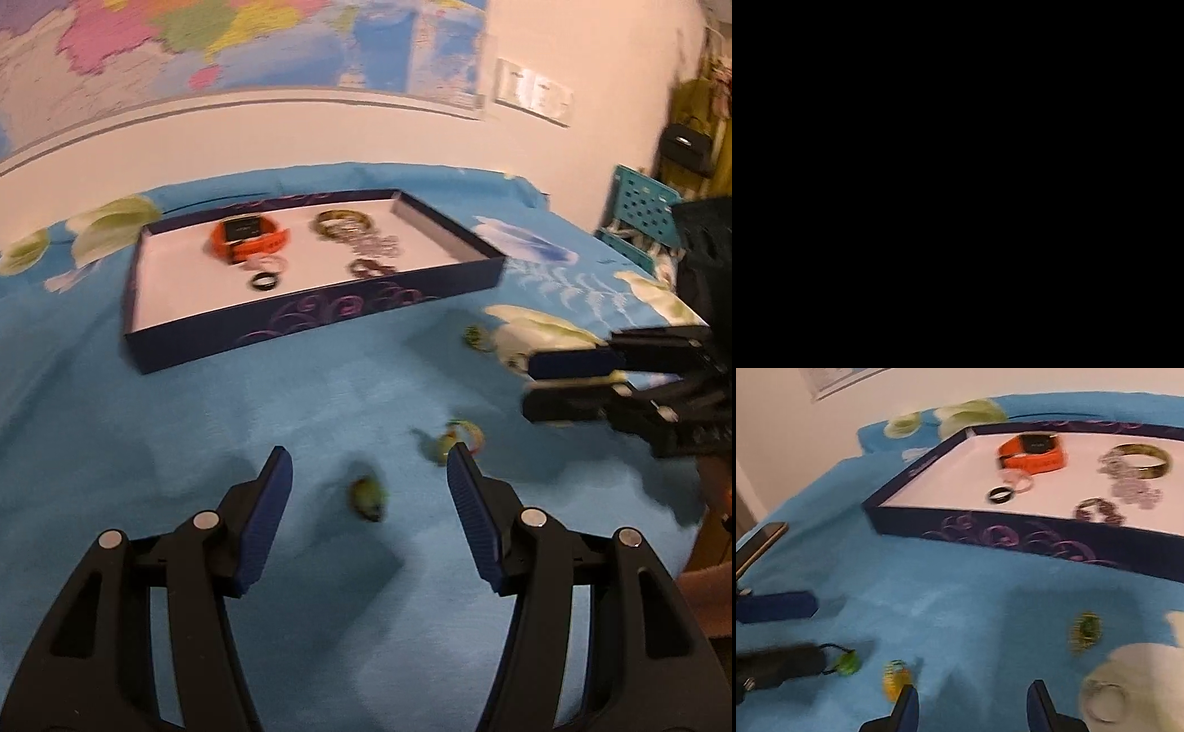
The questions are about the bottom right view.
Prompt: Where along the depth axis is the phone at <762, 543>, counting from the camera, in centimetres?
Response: 38.7 cm

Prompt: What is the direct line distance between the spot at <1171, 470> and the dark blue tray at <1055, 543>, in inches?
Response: 6.1 in

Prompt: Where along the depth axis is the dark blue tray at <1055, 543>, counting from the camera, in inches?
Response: 7.7 in

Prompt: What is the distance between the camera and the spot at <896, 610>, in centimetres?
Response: 21.0 cm

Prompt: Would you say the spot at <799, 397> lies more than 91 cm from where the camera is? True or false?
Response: false

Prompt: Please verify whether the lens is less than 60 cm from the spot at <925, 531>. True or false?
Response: true

